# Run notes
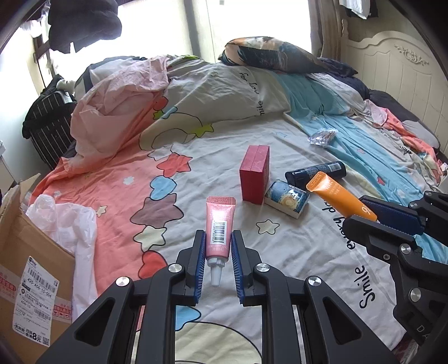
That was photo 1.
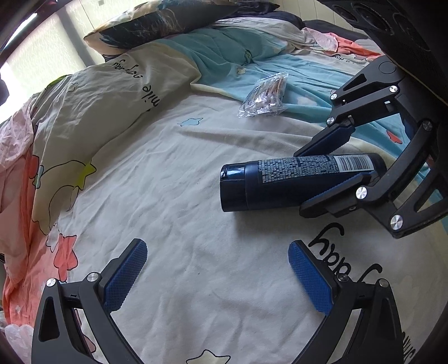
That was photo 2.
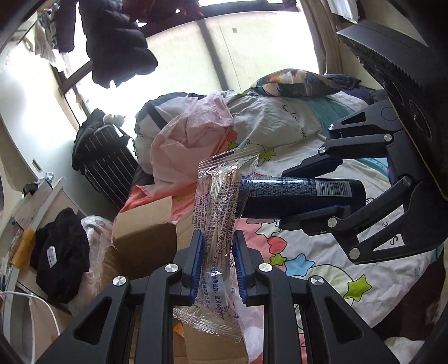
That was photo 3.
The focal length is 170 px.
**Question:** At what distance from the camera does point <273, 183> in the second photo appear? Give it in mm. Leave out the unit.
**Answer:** 108

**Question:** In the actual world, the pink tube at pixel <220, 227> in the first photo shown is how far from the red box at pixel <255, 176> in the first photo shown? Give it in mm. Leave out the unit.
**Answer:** 134

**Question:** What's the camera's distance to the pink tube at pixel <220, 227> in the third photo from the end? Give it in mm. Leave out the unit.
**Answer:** 120

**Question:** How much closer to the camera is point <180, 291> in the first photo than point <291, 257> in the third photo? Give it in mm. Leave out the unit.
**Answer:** 263

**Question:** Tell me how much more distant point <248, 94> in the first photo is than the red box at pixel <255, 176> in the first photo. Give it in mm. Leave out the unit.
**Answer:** 191

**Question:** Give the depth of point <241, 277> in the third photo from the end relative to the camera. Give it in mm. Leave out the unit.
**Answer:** 73

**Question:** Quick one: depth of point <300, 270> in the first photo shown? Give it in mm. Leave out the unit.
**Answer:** 190

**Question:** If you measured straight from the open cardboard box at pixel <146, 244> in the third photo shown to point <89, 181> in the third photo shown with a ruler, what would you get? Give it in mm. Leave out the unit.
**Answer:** 895

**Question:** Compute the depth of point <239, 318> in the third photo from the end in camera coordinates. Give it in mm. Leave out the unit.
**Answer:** 164

